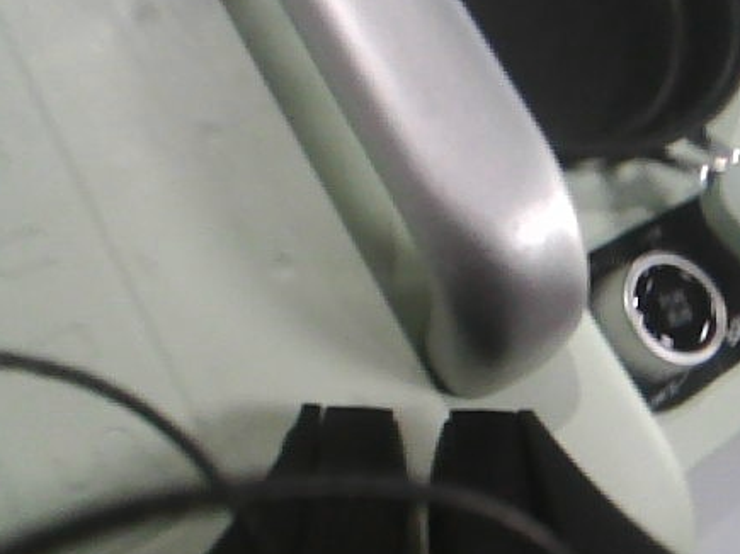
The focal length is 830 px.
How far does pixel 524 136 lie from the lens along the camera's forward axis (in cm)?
11.1

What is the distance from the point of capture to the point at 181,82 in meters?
0.142

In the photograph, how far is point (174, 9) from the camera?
0.145 meters

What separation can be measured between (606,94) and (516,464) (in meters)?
0.190

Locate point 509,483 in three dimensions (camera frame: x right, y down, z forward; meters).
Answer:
(0.016, 0.024, 0.097)

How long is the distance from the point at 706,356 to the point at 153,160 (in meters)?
0.149

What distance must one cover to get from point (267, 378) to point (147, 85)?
53 mm

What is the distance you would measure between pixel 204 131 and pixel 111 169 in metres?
0.016

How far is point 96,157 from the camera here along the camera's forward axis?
137 mm

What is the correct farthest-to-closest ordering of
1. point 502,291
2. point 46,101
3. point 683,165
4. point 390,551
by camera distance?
1. point 683,165
2. point 46,101
3. point 502,291
4. point 390,551

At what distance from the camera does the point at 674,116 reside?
25.3 cm

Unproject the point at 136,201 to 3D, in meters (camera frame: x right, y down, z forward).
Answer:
(-0.037, -0.012, 0.136)

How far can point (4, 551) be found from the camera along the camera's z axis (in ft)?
0.395

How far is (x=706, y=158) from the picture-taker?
0.261 m

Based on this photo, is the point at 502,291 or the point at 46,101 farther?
the point at 46,101

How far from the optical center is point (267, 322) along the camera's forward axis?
133 mm

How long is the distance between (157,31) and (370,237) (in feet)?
0.164

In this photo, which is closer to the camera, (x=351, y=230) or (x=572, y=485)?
(x=572, y=485)

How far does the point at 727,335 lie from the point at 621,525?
17.3 cm

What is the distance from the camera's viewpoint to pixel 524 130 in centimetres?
11.2

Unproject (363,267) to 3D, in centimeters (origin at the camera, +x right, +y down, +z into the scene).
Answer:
(-0.1, -0.2, 13.7)

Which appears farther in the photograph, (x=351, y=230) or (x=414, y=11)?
(x=351, y=230)

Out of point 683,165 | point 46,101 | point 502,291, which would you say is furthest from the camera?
point 683,165
